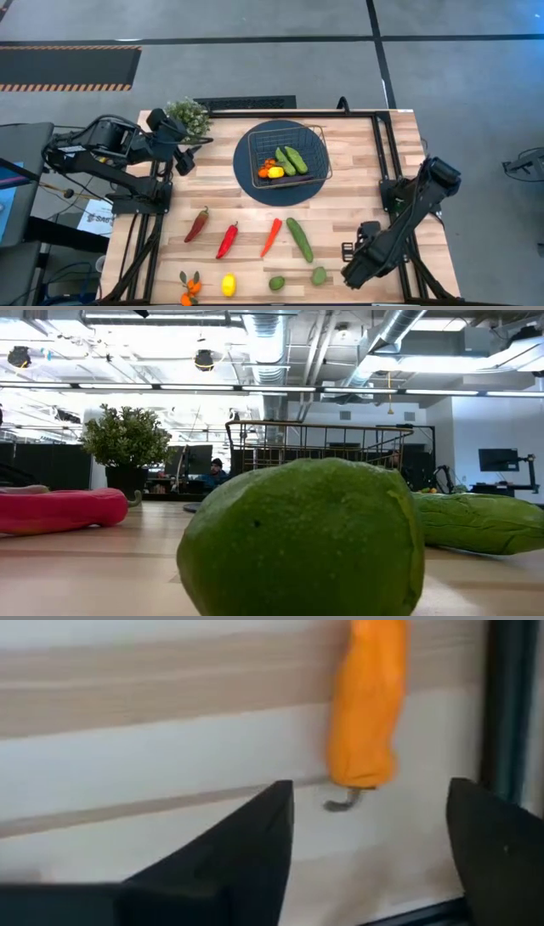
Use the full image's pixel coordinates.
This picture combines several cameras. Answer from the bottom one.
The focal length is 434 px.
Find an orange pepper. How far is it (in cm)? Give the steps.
Position in the image: (369, 669)
Opposite edges: (342, 659), (407, 665)
Span in the image = sqrt((407 - 342)**2 + (665 - 659)**2) = 65 px
Actual span ~ 3.0 cm
Depth = focal length * actual span / span in the image = 434 * 3.0 / 65 = 20.0 cm
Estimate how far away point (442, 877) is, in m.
0.281
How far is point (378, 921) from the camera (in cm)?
27.4
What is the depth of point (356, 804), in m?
0.242
